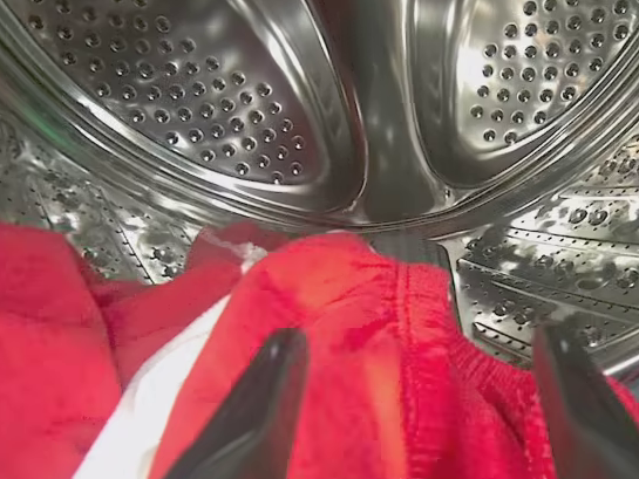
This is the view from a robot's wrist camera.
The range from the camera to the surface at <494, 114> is 15 inches.
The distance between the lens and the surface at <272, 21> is 15 inches.
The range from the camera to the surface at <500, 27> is 14 inches.
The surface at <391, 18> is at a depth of 14 inches.
